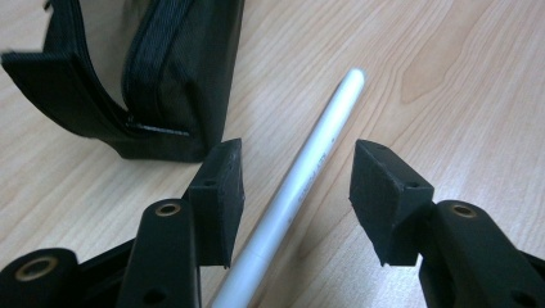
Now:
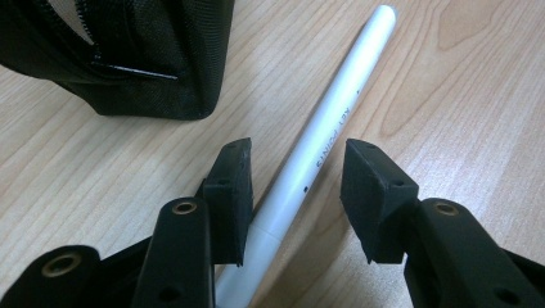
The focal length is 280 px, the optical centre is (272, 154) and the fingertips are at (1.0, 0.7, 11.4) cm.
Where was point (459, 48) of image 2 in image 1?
[418, 101]
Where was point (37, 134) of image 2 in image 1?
[71, 174]
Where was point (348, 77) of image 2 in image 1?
[327, 125]
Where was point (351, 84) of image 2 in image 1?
[329, 131]
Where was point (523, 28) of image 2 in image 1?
[471, 85]
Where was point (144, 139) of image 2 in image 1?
[158, 179]
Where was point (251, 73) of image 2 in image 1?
[247, 123]
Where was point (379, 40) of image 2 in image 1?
[351, 97]
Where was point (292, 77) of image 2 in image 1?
[281, 126]
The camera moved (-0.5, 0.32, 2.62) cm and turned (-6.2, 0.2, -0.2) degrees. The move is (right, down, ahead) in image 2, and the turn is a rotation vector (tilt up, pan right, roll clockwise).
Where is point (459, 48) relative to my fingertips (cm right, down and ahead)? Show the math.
Same point in image 1: (418, 101)
Lens distortion: small
Without the rotation = (418, 101) rotated by (6.2, -0.2, 0.2) degrees = (421, 69)
Parallax in x = 421 − 459 = -38 px
Pixels from centre = 421 − 272 = 149 px
Depth = (focal length × move right − pixels from centre × move ahead) ÷ parallax = (280 × (-0.5) − 149 × 2.62) ÷ (-38) = (-140 − 390.38) ÷ (-38) = -530.38 ÷ (-38) = 14.0 cm
Right of the camera = (x − centre x) × depth ÷ focal length = (459 − 272) × 14.0 ÷ 280 = 9.3 cm
Down from the camera = (y − centre y) × depth ÷ focal length = (48 − 154) × 14.0 ÷ 280 = -5.3 cm
Offset = (right, down, depth) − fingertips = (9.3, -5.3, 14.0) − (1.0, 0.7, 11.4) = (8.3, -6.0, 2.6) cm
Is that point where the fingertips would close? no
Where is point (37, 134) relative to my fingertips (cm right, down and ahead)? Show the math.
Same point in image 1: (71, 174)
Lens distortion: small
Without the rotation = (71, 174) rotated by (6.2, -0.2, 0.2) degrees = (70, 143)
Parallax in x = 70 − 37 = 33 px
Pixels from centre = 70 − 272 = -202 px
Depth = (focal length × move right − pixels from centre × move ahead) ÷ parallax = (280 × (-0.5) − (-202) × 2.62) ÷ 33 = (-140 − (-529.24)) ÷ 33 = 389.24 ÷ 33 = 11.8 cm
Right of the camera = (x − centre x) × depth ÷ focal length = (37 − 272) × 11.8 ÷ 280 = -9.9 cm
Down from the camera = (y − centre y) × depth ÷ focal length = (134 − 154) × 11.8 ÷ 280 = -0.8 cm
Offset = (right, down, depth) − fingertips = (-9.9, -0.8, 11.8) − (1.0, 0.7, 11.4) = (-10.9, -1.5, 0.4) cm
Is that point where the fingertips would close? no
